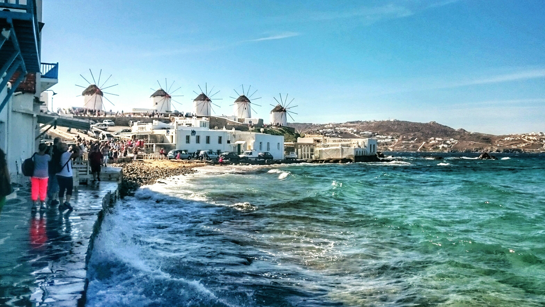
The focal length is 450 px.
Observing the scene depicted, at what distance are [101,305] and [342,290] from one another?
4012 mm

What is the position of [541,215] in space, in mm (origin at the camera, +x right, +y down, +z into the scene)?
(10361, 2372, 17278)

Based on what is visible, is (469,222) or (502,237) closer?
(502,237)

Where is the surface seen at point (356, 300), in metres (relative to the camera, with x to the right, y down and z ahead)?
(1.39, 2.41, 7.43)

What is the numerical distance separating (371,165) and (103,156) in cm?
4578

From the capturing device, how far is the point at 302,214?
1677 centimetres

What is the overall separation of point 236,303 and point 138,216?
9114 millimetres

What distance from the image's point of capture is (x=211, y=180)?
31.3 metres

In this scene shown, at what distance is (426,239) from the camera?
1247cm

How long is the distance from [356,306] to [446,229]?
796 cm

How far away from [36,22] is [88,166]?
7939 mm

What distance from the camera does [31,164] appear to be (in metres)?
9.48

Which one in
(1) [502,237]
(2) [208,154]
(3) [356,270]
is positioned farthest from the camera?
(2) [208,154]

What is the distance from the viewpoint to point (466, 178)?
1576 inches

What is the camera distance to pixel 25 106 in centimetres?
1763

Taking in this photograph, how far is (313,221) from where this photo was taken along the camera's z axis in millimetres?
15343

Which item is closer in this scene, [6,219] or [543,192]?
[6,219]

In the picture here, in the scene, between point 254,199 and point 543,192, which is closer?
point 254,199

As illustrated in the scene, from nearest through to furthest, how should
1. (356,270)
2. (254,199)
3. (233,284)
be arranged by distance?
1. (233,284)
2. (356,270)
3. (254,199)

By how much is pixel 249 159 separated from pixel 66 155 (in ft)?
159

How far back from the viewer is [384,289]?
8.00m

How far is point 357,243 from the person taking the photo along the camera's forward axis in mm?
11871

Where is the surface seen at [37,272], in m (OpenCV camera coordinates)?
(-3.00, 1.52, 5.73)
